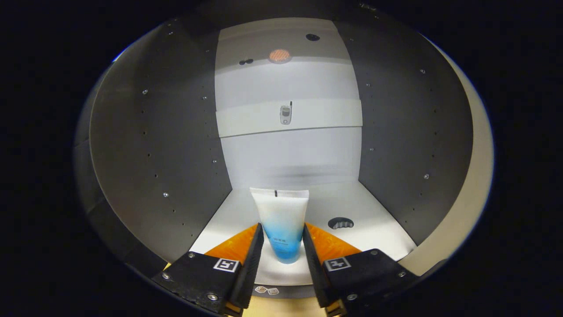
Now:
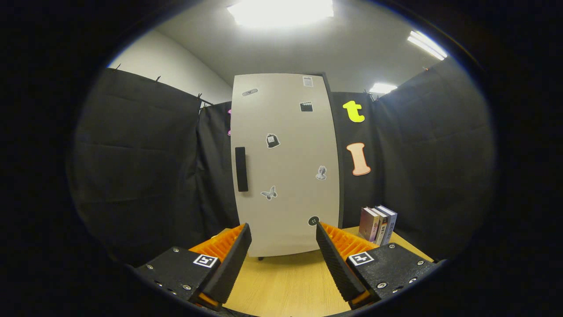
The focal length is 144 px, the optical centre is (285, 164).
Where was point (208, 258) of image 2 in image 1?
on the gripper
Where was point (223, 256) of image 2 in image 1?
on the gripper
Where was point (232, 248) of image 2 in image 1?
on the gripper
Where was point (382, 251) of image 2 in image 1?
on the gripper
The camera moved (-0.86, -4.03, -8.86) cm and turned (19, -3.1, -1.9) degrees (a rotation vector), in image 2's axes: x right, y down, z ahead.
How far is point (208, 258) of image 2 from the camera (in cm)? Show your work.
Match in image 1: it moves with the camera, so can't triangulate
Depth by eye ≈ 6.2 cm
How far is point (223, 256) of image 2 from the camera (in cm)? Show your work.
Match in image 1: it moves with the camera, so can't triangulate
Depth by eye ≈ 7.8 cm
